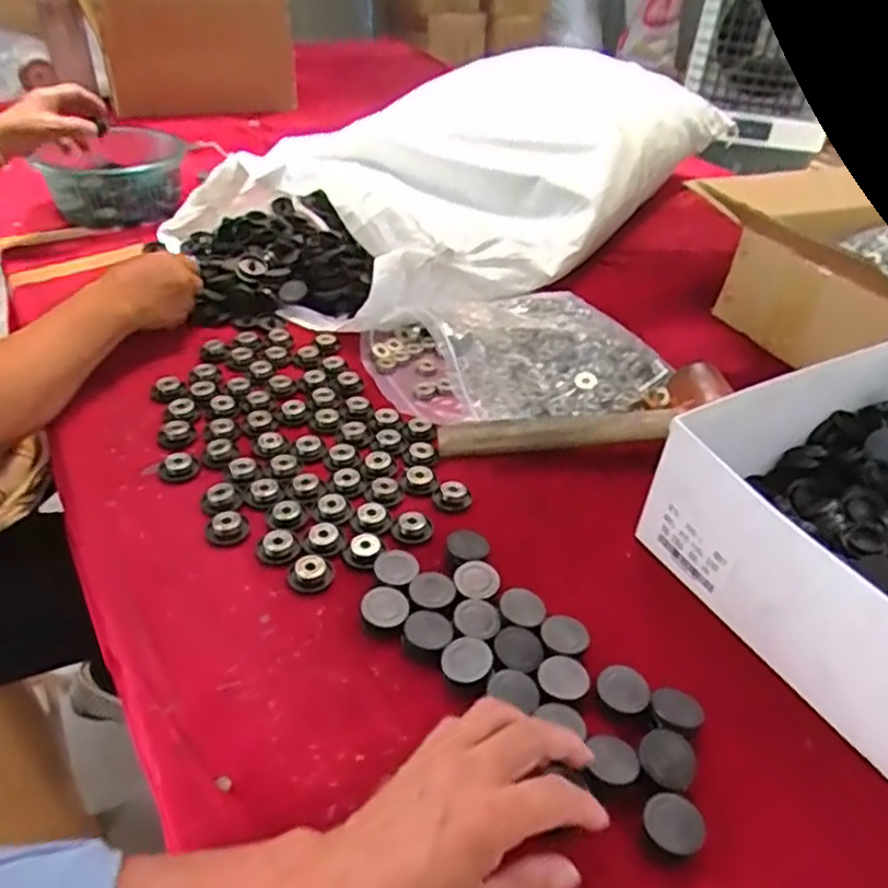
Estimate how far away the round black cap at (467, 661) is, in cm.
45.8
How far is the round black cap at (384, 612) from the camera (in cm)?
49.1
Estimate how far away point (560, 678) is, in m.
0.45
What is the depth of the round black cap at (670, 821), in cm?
39.2
